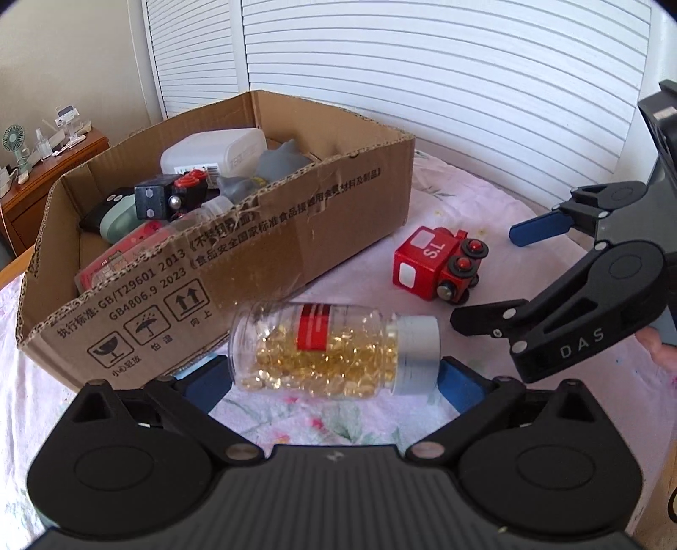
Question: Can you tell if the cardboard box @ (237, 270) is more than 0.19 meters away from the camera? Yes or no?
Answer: No

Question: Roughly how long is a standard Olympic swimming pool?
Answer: 50 metres

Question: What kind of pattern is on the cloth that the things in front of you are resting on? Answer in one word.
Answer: Floral

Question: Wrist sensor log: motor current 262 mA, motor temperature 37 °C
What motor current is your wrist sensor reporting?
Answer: 262 mA

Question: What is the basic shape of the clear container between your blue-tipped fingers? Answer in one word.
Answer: Cylindrical

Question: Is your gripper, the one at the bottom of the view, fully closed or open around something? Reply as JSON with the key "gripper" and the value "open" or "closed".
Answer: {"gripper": "open"}

